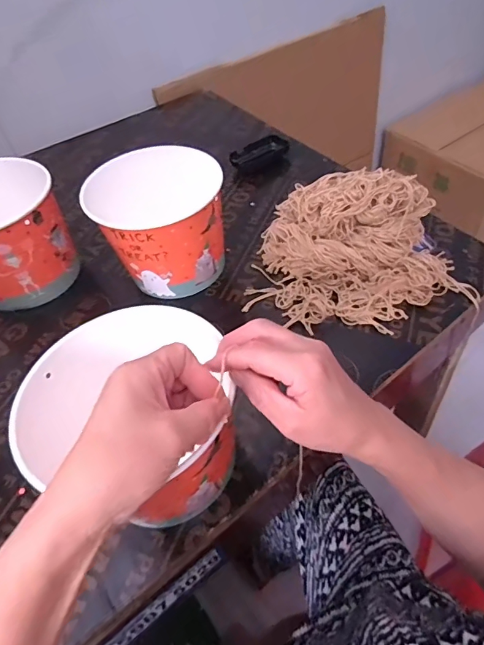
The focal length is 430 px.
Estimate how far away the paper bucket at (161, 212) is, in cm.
55.8
